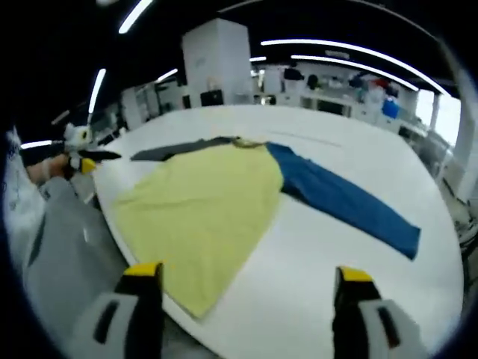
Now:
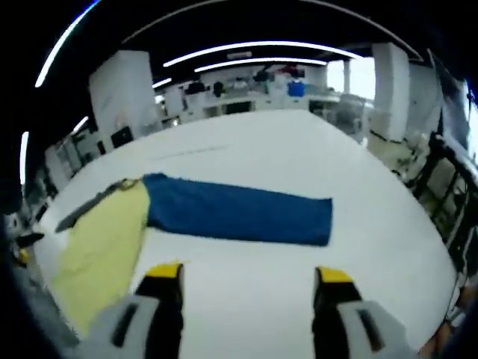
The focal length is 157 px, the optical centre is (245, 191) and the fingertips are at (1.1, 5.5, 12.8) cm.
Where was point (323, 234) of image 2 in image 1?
[411, 251]
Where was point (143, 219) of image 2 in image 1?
[278, 184]
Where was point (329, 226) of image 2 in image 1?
[415, 247]
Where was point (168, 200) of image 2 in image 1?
[304, 175]
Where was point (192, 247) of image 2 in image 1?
[327, 227]
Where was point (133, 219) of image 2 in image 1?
[262, 179]
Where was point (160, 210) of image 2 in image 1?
[299, 182]
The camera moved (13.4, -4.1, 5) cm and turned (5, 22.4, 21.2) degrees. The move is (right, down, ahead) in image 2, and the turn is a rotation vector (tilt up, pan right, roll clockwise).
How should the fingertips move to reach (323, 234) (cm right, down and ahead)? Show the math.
Match in image 1: (411, 251)
Lens distortion: too large to triangulate
Estimated depth ≈ 18.4 cm
Right of the camera ≈ 10.2 cm
Down from the camera ≈ 5.6 cm
From the fingertips = (right, down, depth) − fingertips = (10.2, 5.6, 18.4) − (1.1, 5.5, 12.8) = (9.1, 0.1, 5.6) cm
Would closing now pinch that exact spot? no
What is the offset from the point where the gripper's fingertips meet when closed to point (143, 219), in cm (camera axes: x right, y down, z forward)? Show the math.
Match in image 1: (278, 184)
Lens distortion: too large to triangulate
Estimated depth ≈ 24.5 cm
Right of the camera ≈ -19.0 cm
Down from the camera ≈ 5.1 cm
From the fingertips = (right, down, depth) − fingertips = (-19.0, 5.1, 24.5) − (1.1, 5.5, 12.8) = (-20.1, -0.4, 11.7) cm
Would closing now pinch that exact spot? no
